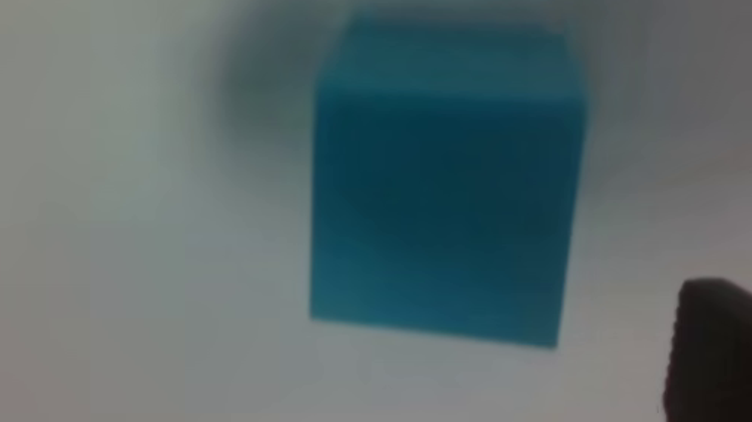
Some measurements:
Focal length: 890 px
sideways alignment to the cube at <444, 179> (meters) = right by 0.021
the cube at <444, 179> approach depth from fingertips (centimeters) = 2.1
